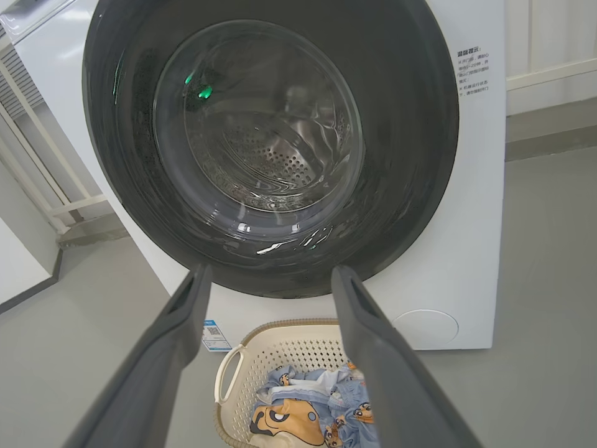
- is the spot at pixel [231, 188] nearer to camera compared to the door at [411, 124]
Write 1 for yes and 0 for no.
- 0
